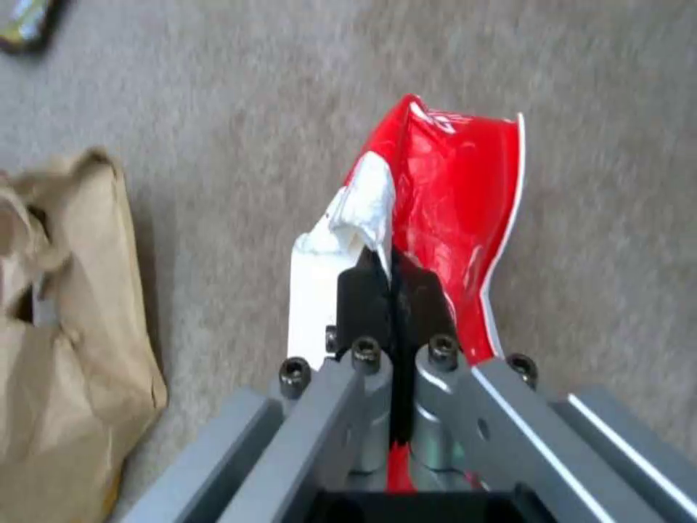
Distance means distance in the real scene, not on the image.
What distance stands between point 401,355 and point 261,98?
22.0 cm

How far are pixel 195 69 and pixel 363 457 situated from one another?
11.61 inches

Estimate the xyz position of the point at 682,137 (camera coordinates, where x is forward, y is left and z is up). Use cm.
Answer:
(18.8, -17.9, 5.1)

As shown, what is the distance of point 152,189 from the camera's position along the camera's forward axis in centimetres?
27.6

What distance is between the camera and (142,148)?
0.955 ft

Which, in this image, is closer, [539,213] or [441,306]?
[441,306]

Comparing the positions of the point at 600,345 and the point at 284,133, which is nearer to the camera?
the point at 600,345

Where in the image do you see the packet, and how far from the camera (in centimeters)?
[65,319], 20.7 centimeters

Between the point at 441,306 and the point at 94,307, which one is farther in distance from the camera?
the point at 94,307

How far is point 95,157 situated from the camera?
0.724 ft

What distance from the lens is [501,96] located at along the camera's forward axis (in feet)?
0.727

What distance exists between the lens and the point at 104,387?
0.203 meters

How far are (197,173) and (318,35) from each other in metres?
0.123

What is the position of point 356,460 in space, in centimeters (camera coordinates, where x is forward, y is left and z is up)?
(9.2, -0.2, -3.9)

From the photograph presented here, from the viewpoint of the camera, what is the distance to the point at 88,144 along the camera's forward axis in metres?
0.310

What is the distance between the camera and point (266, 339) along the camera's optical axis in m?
0.221

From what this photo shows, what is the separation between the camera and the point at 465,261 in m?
0.142

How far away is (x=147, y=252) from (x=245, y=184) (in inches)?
3.33
